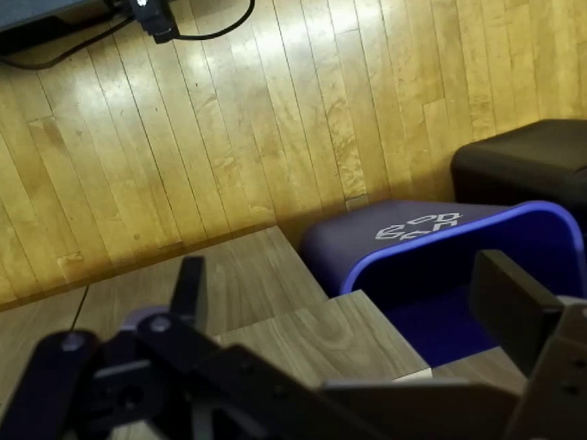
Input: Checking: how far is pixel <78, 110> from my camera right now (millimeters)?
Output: It's 1027mm away.
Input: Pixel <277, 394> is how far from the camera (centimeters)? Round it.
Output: Roughly 8cm from the viewpoint.
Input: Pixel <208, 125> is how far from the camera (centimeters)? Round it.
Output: The camera is 110cm from pixel <208, 125>.
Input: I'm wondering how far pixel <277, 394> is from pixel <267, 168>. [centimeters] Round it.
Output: roughly 109cm
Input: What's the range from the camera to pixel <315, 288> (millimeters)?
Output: Roughly 792mm from the viewpoint.
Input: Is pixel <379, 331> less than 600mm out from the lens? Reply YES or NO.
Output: YES
